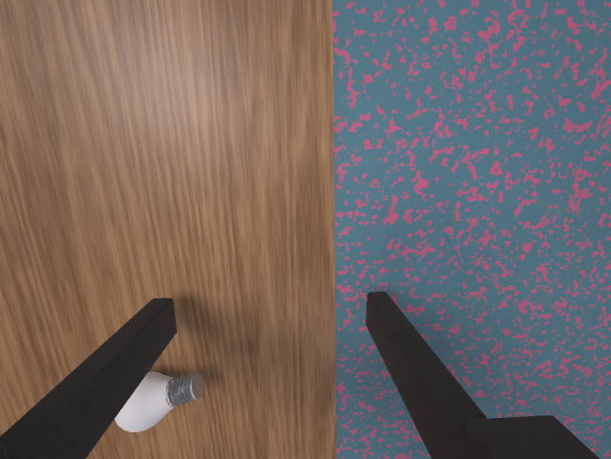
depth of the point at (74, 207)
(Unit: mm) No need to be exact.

129mm

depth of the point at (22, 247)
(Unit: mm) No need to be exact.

132mm

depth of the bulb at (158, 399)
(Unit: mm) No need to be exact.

131mm

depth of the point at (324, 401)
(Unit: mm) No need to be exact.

161mm

